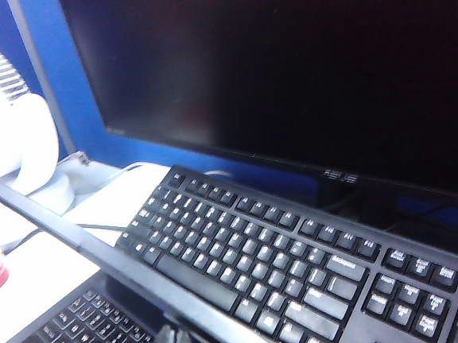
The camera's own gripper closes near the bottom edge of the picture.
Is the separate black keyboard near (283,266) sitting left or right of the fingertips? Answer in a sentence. Compared with the jaws, the separate black keyboard near (283,266) is off to the right.
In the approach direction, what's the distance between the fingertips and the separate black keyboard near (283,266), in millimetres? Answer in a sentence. For the fingertips to be even with the separate black keyboard near (283,266), the arm must advance 211 mm.
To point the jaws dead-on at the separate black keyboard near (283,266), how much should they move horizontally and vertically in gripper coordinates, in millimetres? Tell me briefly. Go 81 mm to the right and 176 mm down.
